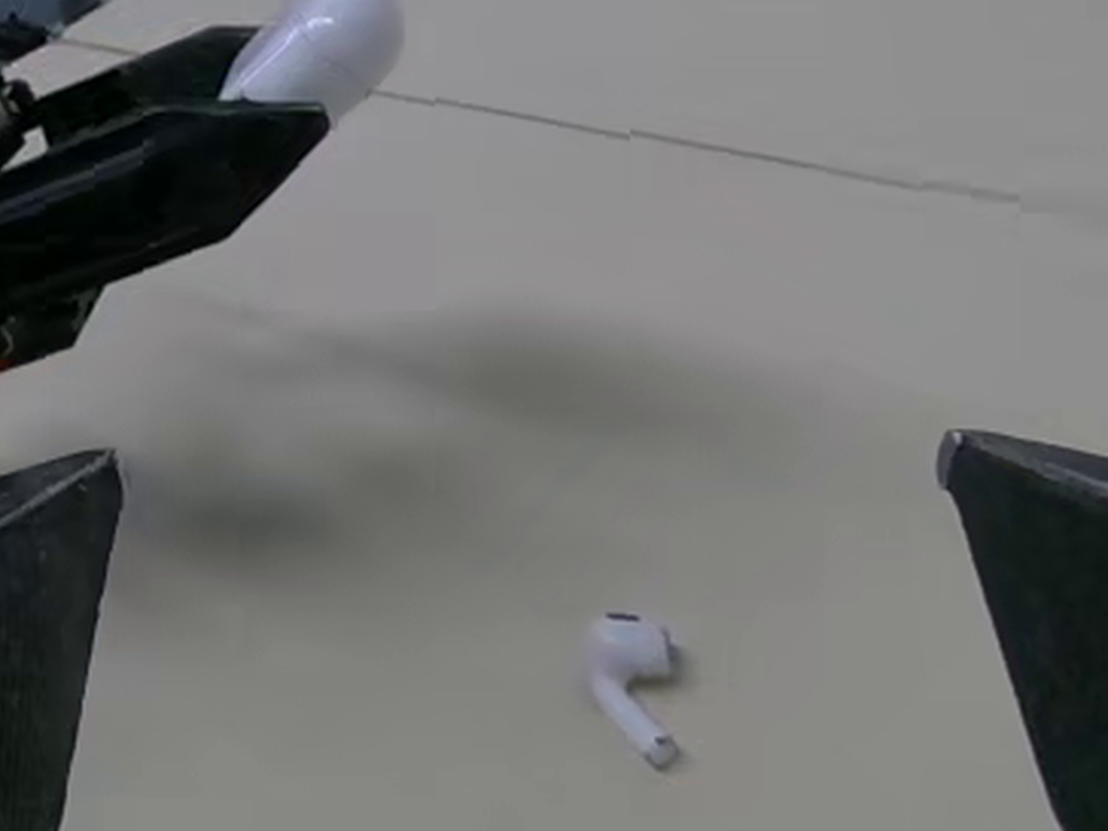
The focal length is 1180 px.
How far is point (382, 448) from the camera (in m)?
0.32
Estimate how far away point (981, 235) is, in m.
0.31
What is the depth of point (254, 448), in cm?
33.9
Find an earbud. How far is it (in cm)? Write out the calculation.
Pixel: (330, 47)
Edges: (283, 12), (367, 96)
Size in pixels = sqrt((367 - 283)^2 + (96 - 12)^2) = 119 px
True size ≈ 2.4 cm
Depth = focal length * true size / size in pixels = 1180 * 2.4 / 119 = 23.8 cm
